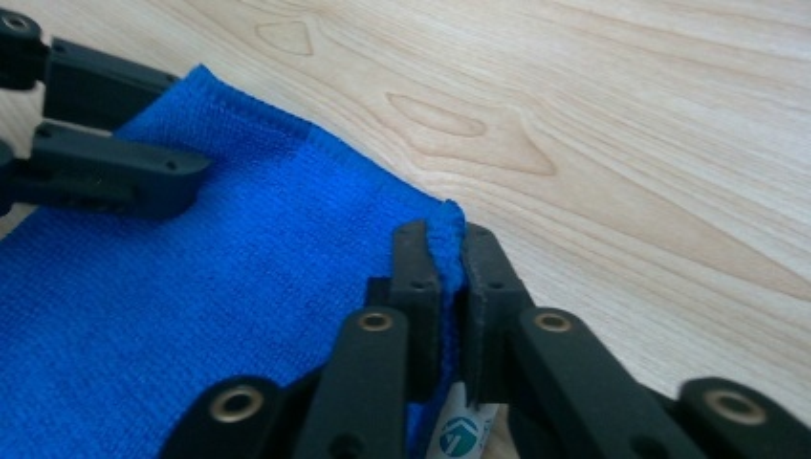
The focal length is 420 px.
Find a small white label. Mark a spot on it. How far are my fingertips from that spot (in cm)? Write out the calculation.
Where the fingertips would meet: pixel (437, 253), depth ≈ 11.2 cm
Small white label: pixel (463, 427), depth ≈ 7.9 cm
Forward = object depth - fingertip depth = 7.9 - 11.2 = -3.3 cm
Right of the fingertips ≈ 0.3 cm
Down from the fingertips ≈ 3.2 cm
Straight-line distance = √(forward² + right² + down²) = √((-3.3)² + 0.3² + 3.2²) = 4.6 cm
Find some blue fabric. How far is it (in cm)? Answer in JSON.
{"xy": [153, 308], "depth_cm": 10.0}
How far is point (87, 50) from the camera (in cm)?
12.3
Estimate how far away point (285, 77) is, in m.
0.153
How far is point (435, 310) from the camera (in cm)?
7.4
